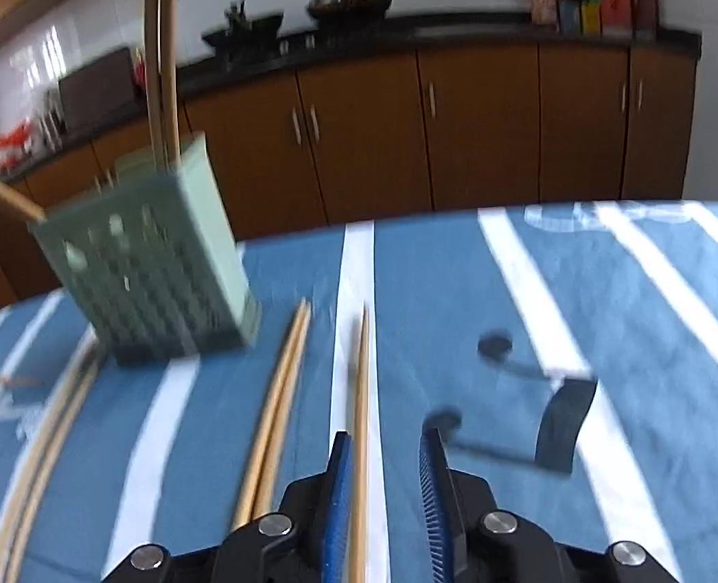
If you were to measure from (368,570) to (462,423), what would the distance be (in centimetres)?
9.5

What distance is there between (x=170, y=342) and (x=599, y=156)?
5.300 feet

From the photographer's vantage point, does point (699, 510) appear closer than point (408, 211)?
Yes

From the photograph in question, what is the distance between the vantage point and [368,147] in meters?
1.366

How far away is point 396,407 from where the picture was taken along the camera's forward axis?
23.6cm

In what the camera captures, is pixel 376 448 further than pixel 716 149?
No

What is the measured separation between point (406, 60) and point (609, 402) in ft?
4.182

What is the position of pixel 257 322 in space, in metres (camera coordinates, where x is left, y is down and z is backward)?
(0.078, 0.023, -0.322)

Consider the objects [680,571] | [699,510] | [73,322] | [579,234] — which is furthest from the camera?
[73,322]

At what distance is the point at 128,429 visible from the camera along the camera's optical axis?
0.254 metres

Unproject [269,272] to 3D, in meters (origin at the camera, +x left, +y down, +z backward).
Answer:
(0.082, -0.018, -0.381)

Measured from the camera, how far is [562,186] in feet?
4.779

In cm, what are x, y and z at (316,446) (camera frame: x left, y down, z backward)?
(2.4, 8.5, -22.3)

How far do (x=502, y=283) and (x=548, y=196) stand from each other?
1.365 metres

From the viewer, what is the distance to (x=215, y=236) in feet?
0.870

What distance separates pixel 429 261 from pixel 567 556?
0.305 m

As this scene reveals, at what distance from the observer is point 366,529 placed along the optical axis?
177mm

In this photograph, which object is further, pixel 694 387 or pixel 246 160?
pixel 246 160

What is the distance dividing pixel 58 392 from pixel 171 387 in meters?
0.135

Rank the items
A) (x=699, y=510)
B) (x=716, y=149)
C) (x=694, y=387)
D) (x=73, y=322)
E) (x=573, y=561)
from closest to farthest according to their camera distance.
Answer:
(x=573, y=561)
(x=699, y=510)
(x=694, y=387)
(x=73, y=322)
(x=716, y=149)

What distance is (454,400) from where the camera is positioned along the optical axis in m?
0.233

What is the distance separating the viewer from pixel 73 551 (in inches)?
6.94

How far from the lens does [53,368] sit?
0.331m
